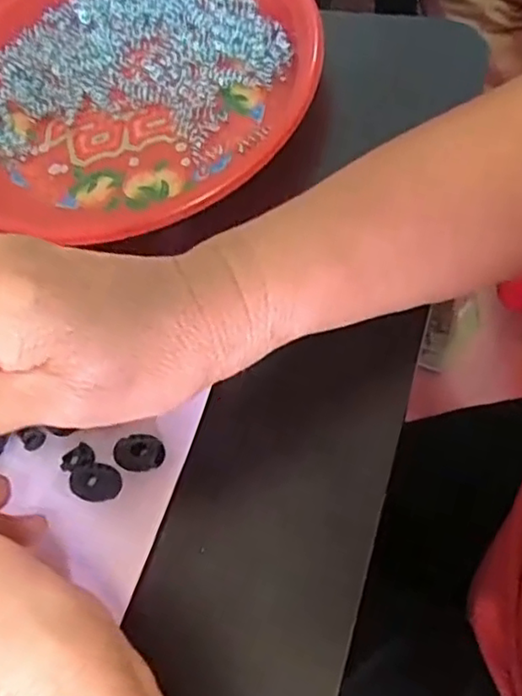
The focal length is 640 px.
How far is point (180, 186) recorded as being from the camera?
362mm

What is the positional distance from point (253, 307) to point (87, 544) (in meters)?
0.14

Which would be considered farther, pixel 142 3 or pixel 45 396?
pixel 142 3

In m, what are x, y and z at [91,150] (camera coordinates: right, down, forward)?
(-0.100, -0.117, 0.385)

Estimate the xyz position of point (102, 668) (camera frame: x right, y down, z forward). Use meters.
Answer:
(-0.047, 0.095, 0.190)

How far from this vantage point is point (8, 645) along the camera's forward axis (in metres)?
0.18

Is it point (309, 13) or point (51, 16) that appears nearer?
point (309, 13)

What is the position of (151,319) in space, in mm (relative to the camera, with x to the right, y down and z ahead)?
(-35, -9, 209)

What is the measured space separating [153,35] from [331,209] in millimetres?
223

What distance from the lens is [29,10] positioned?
43.1 centimetres

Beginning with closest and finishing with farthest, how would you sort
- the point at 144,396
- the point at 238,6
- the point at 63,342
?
the point at 63,342 < the point at 144,396 < the point at 238,6

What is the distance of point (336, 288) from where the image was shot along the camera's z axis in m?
0.24

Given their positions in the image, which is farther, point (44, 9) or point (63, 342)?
point (44, 9)

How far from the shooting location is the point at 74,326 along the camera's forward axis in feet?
0.63

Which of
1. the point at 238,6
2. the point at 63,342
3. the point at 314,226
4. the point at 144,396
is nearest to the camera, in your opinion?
the point at 63,342

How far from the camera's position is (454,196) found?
265 mm

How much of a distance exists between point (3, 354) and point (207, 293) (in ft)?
0.23

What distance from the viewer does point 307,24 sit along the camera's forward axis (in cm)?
36.7

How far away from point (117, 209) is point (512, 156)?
20.5cm

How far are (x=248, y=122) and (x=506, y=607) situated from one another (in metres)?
0.31

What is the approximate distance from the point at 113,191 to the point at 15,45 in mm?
146

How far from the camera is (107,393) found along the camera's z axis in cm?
20.1

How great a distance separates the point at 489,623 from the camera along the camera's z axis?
0.36m
